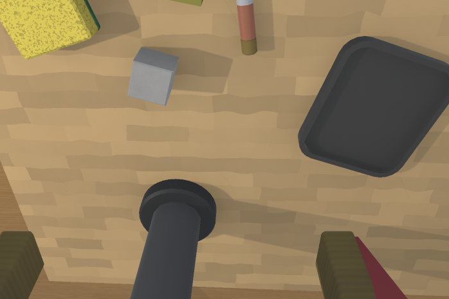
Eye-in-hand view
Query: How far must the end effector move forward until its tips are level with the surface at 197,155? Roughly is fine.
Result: It's 11 in.
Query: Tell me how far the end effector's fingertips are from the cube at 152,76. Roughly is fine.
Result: Looks like 10 in.
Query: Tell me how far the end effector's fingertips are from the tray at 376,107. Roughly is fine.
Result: Around 13 in to the tray at 376,107.
